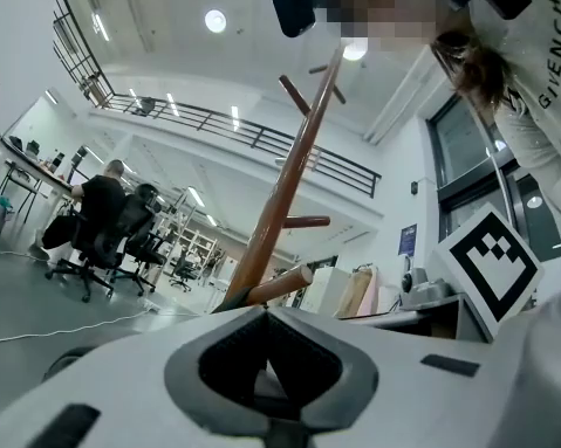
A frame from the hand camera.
<question>Which sits in front relative to the camera, the point at <152, 311> or the point at <104, 268>?</question>
<answer>Comparing the point at <152, 311> with the point at <104, 268>, the nearer to the camera is the point at <104, 268>.</answer>
<question>Which sits in front relative to the camera, the point at <310, 198> or the point at <274, 87>?</question>
<answer>Comparing the point at <310, 198> with the point at <274, 87>, the nearer to the camera is the point at <310, 198>.</answer>
<question>Which sits in front relative to the camera, the point at <197, 105> or the point at <274, 57>?</question>
<answer>Comparing the point at <197, 105> with the point at <274, 57>, the nearer to the camera is the point at <274, 57>.</answer>
<question>Please report the distance between the lens and the point at <264, 66>.</question>
<answer>The z-distance from the camera to the point at <264, 66> is 320 centimeters.</answer>
<question>Taking depth into account, what's the distance between the point at <197, 105> and the point at <152, 311>?</question>
<answer>Straight-line distance, the point at <197, 105> to the point at <152, 311>: 439 centimeters.</answer>
